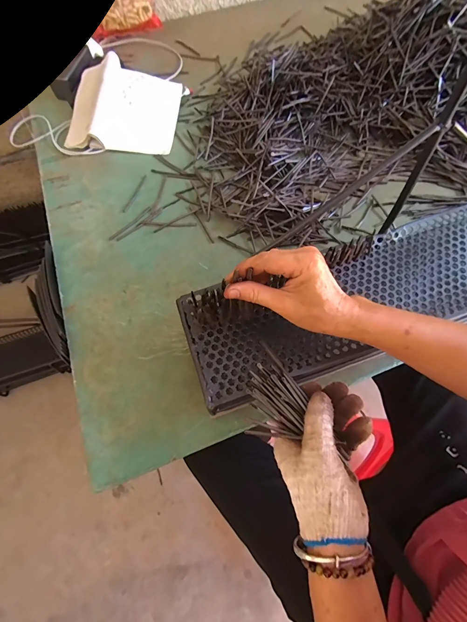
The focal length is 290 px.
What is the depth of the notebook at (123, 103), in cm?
61.6
